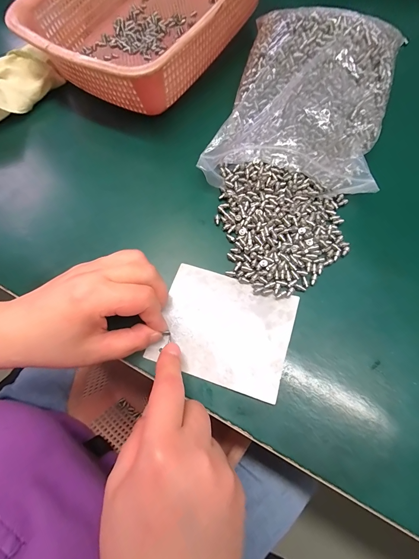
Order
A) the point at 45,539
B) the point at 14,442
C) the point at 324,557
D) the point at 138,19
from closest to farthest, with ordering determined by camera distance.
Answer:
the point at 45,539 < the point at 14,442 < the point at 138,19 < the point at 324,557

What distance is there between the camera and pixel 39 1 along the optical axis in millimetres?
321

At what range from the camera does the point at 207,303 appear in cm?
24.2

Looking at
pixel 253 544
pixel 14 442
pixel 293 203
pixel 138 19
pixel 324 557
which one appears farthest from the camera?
pixel 324 557

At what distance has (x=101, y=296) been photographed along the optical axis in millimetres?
186

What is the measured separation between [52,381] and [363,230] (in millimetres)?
736

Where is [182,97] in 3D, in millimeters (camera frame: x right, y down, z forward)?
(-33, -219, 334)

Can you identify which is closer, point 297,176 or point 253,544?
point 297,176

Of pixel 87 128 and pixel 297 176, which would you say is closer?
pixel 297 176

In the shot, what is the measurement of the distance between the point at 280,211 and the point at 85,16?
385mm

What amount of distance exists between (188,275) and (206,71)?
0.891 feet

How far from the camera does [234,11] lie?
32.4 cm

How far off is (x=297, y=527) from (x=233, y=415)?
132.7 cm

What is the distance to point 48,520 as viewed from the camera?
6.78 inches

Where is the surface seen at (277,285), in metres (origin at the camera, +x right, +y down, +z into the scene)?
(0.060, 0.006, 0.244)

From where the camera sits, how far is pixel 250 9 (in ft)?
1.168

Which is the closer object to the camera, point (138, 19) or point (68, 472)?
point (68, 472)

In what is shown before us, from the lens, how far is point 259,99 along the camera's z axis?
297 mm

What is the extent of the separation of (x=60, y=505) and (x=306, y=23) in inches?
18.55

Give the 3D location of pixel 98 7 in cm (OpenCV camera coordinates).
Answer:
(-15.1, -37.1, 37.4)

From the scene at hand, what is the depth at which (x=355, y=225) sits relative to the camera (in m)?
0.719

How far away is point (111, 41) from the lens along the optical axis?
1.245 ft

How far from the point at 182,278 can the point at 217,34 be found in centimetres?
29.1
